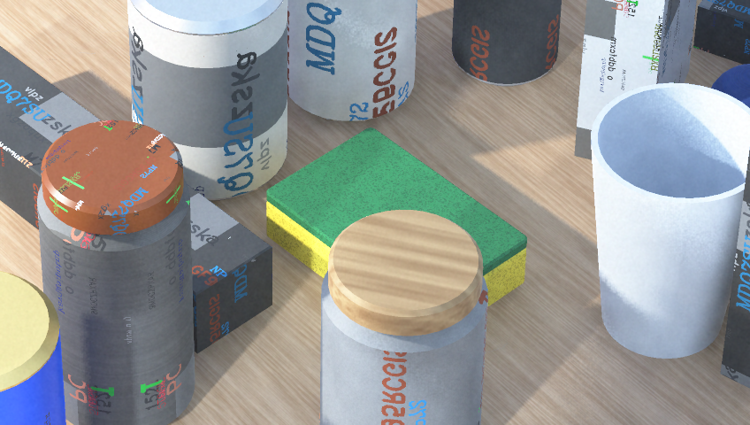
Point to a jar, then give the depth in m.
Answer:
(403,323), 1.348 m

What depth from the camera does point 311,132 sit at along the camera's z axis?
1585 millimetres

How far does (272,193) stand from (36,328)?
21.1 centimetres

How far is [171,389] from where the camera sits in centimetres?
142.0

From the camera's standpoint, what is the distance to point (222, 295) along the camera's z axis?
1462 mm

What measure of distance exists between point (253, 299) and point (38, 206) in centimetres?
14.8

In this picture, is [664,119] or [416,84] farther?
[416,84]

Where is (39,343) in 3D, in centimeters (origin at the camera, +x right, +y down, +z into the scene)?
(-13.6, 5.3, 132.1)

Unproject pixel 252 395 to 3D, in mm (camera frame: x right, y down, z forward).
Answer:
(-55, 82, 1454)

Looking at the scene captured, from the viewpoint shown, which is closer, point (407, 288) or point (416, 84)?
point (407, 288)

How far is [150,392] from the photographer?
141.2cm

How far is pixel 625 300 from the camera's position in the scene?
1.457m

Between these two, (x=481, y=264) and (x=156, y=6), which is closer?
(x=481, y=264)

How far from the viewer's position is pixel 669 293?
144.1 centimetres

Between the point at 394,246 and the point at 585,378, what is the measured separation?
141 millimetres

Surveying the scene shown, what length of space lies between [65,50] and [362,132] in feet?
0.579

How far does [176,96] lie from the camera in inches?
59.10

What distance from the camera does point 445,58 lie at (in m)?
1.628
